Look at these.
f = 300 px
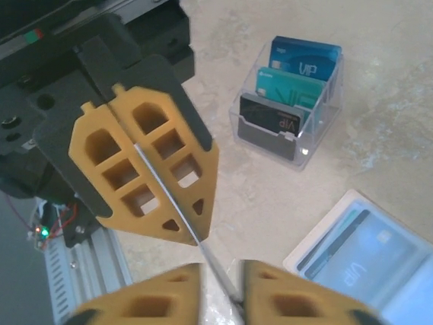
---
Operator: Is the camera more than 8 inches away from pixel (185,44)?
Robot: no
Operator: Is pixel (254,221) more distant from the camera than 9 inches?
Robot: yes
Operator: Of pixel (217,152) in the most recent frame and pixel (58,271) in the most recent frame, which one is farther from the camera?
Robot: pixel (58,271) in the most recent frame
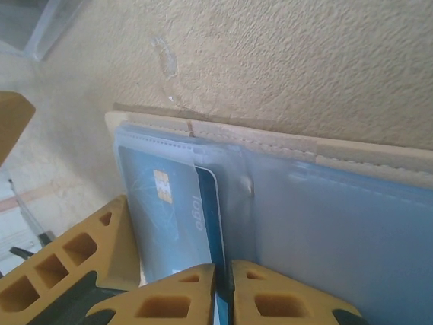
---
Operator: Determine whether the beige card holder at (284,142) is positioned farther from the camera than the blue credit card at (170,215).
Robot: no
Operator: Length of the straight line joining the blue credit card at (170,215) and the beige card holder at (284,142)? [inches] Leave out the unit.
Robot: 2
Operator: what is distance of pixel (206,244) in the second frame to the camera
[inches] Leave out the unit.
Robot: 4
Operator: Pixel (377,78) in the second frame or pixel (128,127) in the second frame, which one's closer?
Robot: pixel (377,78) in the second frame
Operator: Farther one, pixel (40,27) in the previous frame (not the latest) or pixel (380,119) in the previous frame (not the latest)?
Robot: pixel (380,119) in the previous frame (not the latest)
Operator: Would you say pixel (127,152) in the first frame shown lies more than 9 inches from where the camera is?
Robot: no
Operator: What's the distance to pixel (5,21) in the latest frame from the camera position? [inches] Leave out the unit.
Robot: 6
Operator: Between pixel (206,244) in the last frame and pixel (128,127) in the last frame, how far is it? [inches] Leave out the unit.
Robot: 2
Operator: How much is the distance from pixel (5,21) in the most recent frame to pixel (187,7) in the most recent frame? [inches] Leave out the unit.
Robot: 5
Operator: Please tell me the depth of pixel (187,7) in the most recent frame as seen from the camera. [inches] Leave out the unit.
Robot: 3
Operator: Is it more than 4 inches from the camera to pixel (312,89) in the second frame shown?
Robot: no
